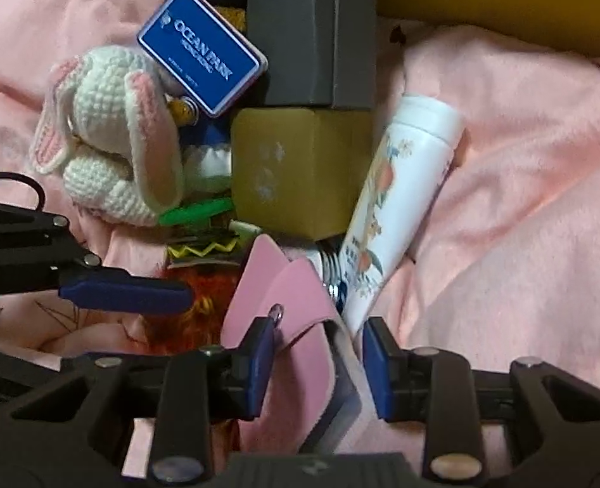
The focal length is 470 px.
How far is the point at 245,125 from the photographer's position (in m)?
0.227

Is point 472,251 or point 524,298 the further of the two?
point 472,251

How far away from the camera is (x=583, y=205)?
0.123 meters

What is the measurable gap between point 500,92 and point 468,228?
0.062 metres

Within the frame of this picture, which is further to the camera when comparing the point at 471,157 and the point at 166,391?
the point at 471,157

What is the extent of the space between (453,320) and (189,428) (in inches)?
3.48

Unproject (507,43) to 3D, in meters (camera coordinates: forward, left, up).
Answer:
(0.183, -0.092, 0.088)

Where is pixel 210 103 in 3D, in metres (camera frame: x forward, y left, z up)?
(0.224, 0.045, 0.069)

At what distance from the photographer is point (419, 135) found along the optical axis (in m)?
0.179

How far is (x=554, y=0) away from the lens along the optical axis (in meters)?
0.150

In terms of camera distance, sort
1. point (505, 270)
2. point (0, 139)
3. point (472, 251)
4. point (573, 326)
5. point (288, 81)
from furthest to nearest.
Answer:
1. point (0, 139)
2. point (288, 81)
3. point (472, 251)
4. point (505, 270)
5. point (573, 326)

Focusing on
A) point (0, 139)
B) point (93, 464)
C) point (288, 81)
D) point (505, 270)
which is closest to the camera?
point (93, 464)

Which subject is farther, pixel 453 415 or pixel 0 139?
pixel 0 139

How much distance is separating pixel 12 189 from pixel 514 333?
26.9cm

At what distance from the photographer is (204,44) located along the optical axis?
211 millimetres

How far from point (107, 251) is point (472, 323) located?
0.759 feet

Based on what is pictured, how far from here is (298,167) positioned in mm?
208

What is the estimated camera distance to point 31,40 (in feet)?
0.851

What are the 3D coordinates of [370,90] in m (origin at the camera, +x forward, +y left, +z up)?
(0.204, -0.031, 0.069)

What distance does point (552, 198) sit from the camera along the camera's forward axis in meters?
0.149

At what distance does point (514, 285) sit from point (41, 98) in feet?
0.969

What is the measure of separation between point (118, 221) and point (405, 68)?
0.183m

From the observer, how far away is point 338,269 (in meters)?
0.218
